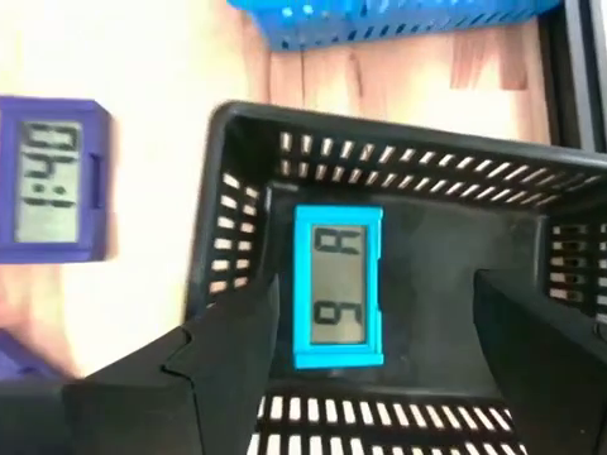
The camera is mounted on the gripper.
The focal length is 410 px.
Measured horizontally, which side edge of the photo is a shorter distance from the purple-framed rectangular clock at (51,172): left or right? -> left
To push the small blue-framed digital clock at (338,229) toward the purple-framed rectangular clock at (51,172), should I put my hand on the right or left side of the small blue-framed digital clock at (338,229), as seen from the camera? -> right
Pushing the black bin at (551,214) from its right side in the image, would it travel toward the middle or the edge of the photo? -> the middle
A card covers exactly one half of the image, right or left. Which half must it be if the part of the black bin at (551,214) is hidden? -> right
